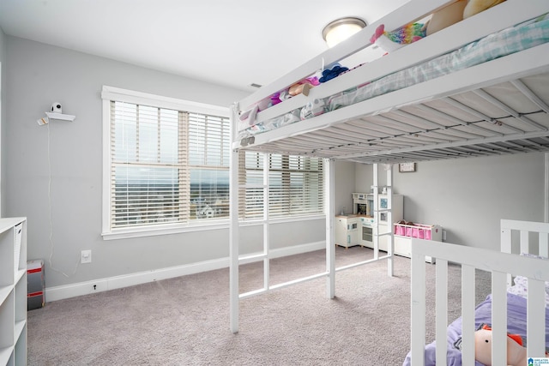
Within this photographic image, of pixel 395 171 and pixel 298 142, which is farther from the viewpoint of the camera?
pixel 395 171

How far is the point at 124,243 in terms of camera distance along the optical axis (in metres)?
2.76

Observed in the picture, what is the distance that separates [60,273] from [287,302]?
2.18 meters

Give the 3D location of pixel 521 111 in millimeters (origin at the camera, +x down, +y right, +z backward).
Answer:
(-284, 982, -1020)

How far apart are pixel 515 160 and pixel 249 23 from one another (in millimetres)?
3381

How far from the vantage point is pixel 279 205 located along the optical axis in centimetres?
402

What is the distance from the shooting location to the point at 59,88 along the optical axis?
8.07ft

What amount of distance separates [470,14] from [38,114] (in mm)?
3205

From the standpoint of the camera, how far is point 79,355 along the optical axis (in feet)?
5.42

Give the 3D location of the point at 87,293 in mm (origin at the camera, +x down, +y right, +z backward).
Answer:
(1101, -1857, -2547)

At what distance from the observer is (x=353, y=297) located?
247 cm

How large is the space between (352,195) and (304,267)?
2.02m

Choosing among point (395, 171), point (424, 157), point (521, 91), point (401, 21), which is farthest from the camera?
point (395, 171)

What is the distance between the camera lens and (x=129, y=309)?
225cm

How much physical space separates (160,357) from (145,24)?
98.0 inches

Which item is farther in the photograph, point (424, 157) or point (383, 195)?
point (383, 195)

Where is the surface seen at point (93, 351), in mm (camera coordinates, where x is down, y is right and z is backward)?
(1114, -1190, -1687)

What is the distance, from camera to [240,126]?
1.81 meters

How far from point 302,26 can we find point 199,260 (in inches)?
110

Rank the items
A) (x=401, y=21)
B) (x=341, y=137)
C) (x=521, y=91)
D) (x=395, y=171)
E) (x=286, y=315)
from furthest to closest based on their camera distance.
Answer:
1. (x=395, y=171)
2. (x=286, y=315)
3. (x=341, y=137)
4. (x=401, y=21)
5. (x=521, y=91)

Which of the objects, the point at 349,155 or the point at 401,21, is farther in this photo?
the point at 349,155

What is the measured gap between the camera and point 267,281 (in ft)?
6.75

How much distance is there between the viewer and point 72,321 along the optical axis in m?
2.04
